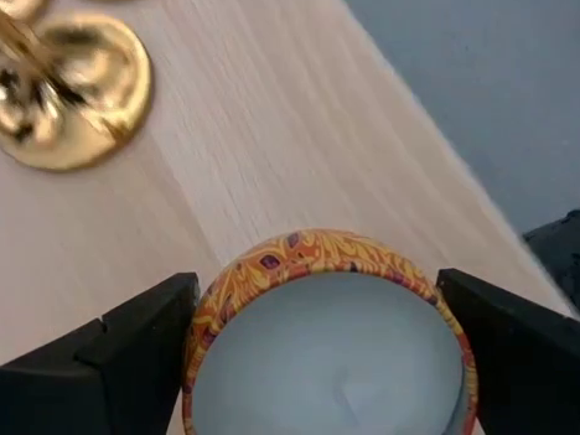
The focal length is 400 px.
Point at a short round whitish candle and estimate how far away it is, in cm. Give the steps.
Position in the image: (329, 353)
Endpoints: (191, 332), (461, 332)
Apparent size = 461 - 191 = 270 px
Physical size ≈ 5.4 cm
Distance = focal length * physical size / apparent size = 400 * 5.4 / 270 = 8.0 cm
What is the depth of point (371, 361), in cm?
7.9
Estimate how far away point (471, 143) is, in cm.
116.4
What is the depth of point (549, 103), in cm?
116.9
